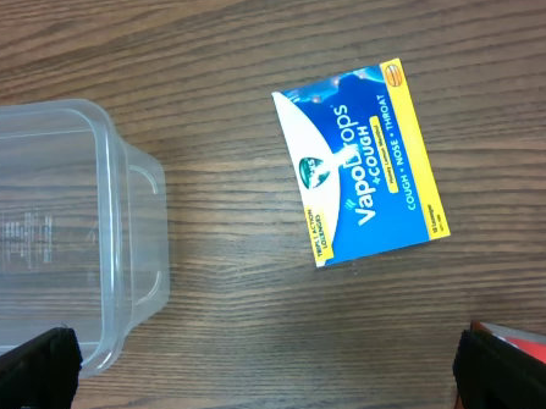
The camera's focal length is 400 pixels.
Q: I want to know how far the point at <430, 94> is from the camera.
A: approximately 268 mm
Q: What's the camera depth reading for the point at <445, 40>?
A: approximately 269 mm
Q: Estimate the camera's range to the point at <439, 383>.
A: approximately 255 mm
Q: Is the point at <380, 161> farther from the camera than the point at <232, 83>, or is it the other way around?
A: the point at <232, 83>
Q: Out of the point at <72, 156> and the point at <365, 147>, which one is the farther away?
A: the point at <72, 156>
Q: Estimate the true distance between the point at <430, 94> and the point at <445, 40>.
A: approximately 38 mm
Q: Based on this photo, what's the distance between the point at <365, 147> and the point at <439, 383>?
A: approximately 159 mm
